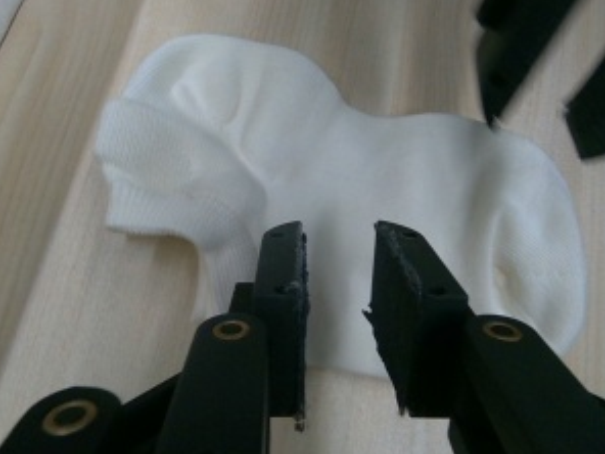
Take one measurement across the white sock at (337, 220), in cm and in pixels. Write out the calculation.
True span: about 16.1 cm
Edge pixels: (100, 131), (584, 314)
Span in the image = sqrt((584 - 100)^2 + (314 - 131)^2) = 517 px
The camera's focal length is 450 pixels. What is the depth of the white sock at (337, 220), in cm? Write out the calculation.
Distance = focal length * true span / span in the image = 450 * 16.1 / 517 = 14.0 cm
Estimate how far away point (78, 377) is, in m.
0.12
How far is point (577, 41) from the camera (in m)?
0.17
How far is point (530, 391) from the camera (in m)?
0.06
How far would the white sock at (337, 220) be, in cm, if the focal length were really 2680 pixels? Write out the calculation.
Distance = focal length * true span / span in the image = 2680 * 16.1 / 517 = 83.5 cm
